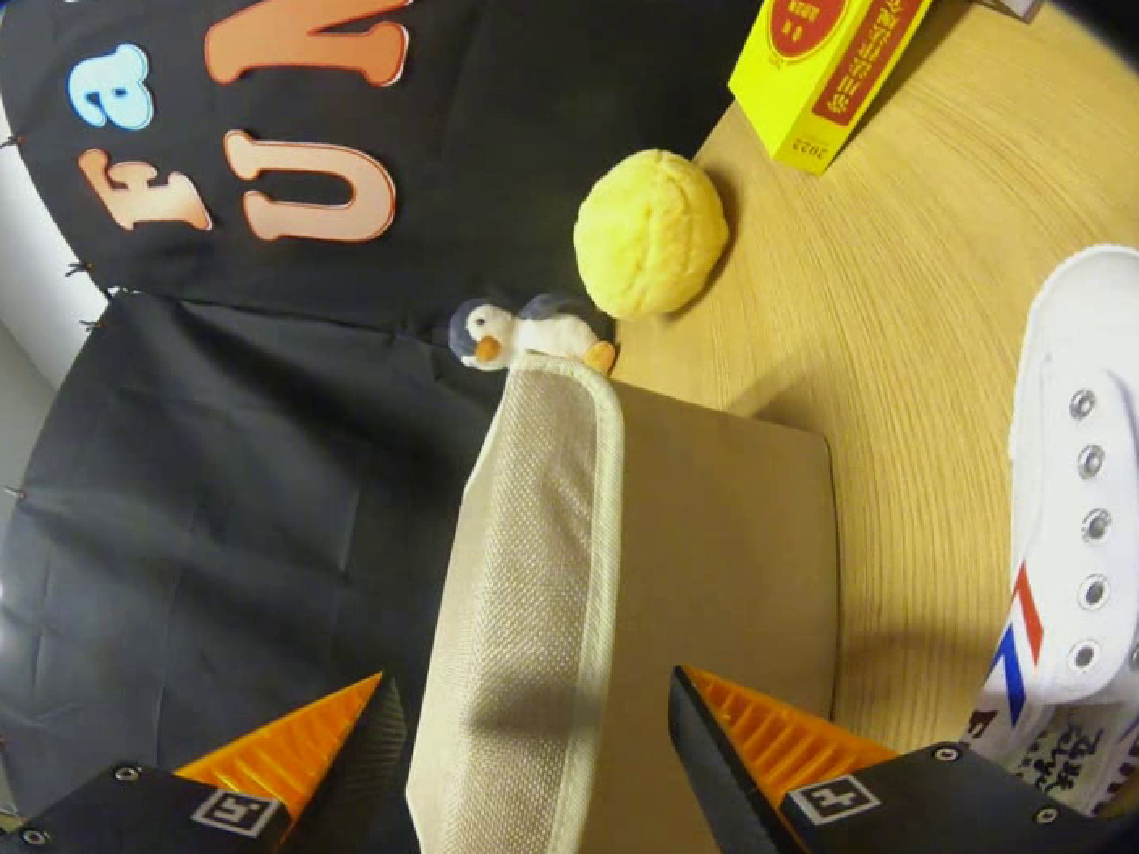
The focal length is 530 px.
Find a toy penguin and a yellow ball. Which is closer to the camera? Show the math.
Toy penguin: pixel (550, 330), depth ~ 63.7 cm
Yellow ball: pixel (651, 220), depth ~ 37.2 cm
Depths: 37.2 < 63.7
Closer to the camera: yellow ball
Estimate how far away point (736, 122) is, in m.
0.421
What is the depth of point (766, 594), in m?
0.203
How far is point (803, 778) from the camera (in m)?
0.077
